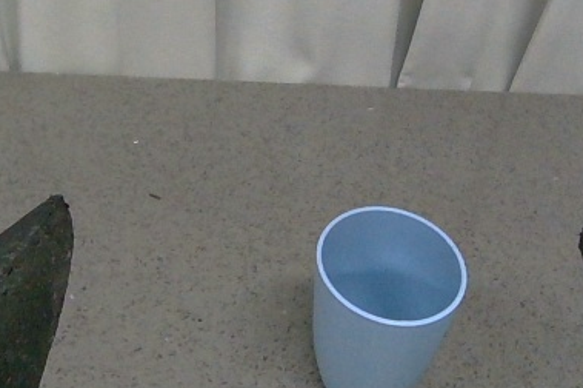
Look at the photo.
Input: Q: fingertip offset to the blue cup in gripper frame (centimetres)? Say it as you would aloud.
Output: Right six centimetres, down twenty centimetres and forward nineteen centimetres.
